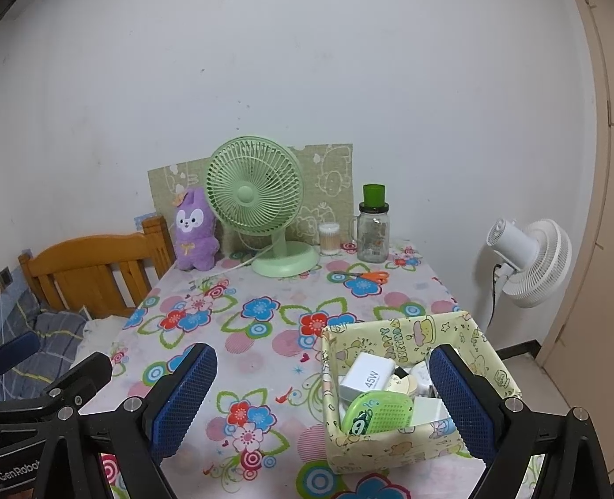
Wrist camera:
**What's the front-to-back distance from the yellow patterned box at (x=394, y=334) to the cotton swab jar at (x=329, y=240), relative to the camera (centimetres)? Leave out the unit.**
39.4

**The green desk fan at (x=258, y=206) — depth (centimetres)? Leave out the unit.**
53.0

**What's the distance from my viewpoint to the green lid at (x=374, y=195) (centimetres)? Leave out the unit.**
60.4

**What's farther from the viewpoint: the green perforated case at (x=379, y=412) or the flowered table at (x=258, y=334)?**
flowered table

